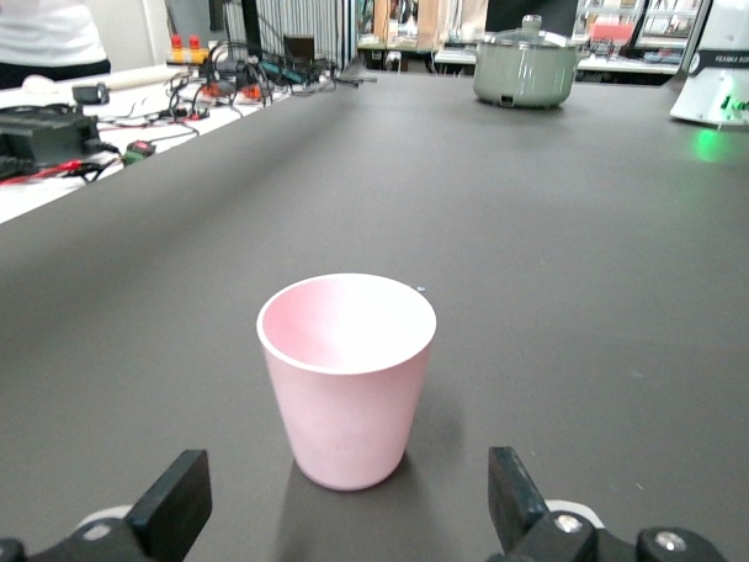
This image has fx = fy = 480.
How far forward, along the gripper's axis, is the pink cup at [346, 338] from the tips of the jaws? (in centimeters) 8.2 centimeters
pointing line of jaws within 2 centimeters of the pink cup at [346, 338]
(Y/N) N
